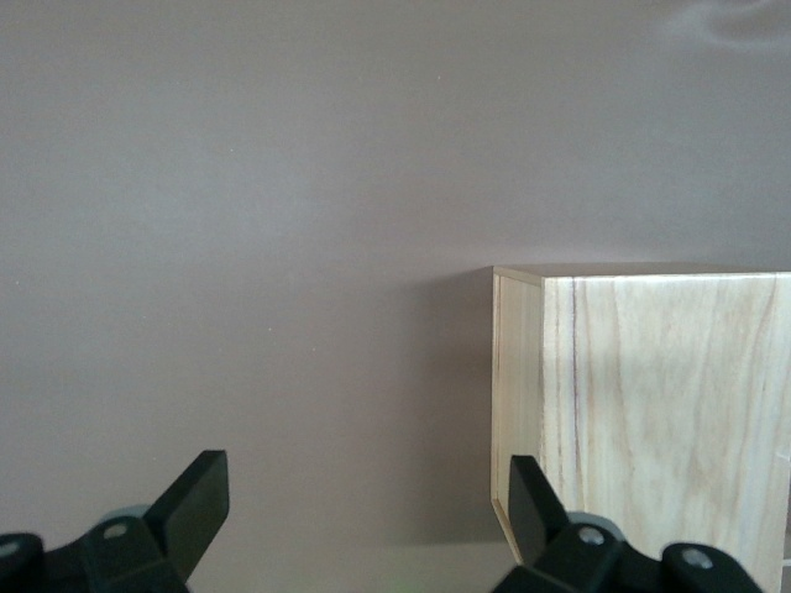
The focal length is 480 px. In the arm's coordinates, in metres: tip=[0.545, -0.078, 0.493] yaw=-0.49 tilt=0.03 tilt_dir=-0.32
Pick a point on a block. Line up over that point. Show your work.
Block: at (640, 376)
Going straight down, the gripper lands at: (382, 316)
Offset right in the image ≈ 0.253 m
Offset up in the image ≈ -0.039 m
Image right, in the arm's axes = (cos(yaw), sin(yaw)) = (cos(-0.49), sin(-0.49)) = (0.882, -0.471)
Image up, in the arm's axes = (-sin(yaw), cos(yaw)) = (0.471, 0.882)
Move = offset right × image right + offset up × image up = 0.253 × (0.882, -0.471) + (-0.039) × (0.471, 0.882) = (0.205, -0.154) m
New position = tip + move = (0.545, -0.078) + (0.205, -0.154) = (0.750, -0.232) m
Length of the move = √(0.205² + (-0.154)²) = 0.256 m
Lined up before moving (within 0.02 m)? 0.256 ≥ 0.02, so no
